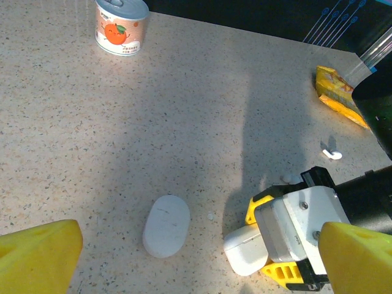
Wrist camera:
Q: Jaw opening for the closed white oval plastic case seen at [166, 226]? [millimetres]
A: 42 mm
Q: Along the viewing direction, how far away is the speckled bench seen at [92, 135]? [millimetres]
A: 282 mm
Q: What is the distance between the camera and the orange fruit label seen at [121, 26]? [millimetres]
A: 335 mm
